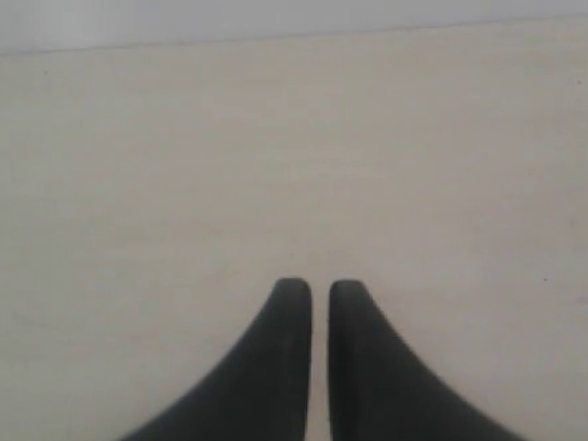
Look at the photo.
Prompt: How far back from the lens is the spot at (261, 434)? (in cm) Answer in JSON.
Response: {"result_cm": 6.8}

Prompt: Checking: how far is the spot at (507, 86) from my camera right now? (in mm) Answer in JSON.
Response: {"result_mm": 533}

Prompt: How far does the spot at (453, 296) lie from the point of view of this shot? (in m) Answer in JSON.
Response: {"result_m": 0.355}

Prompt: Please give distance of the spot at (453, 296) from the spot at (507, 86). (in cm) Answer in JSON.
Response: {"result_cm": 25.1}

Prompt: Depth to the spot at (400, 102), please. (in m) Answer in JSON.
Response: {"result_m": 0.523}

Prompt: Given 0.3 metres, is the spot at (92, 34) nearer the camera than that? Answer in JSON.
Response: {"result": false}

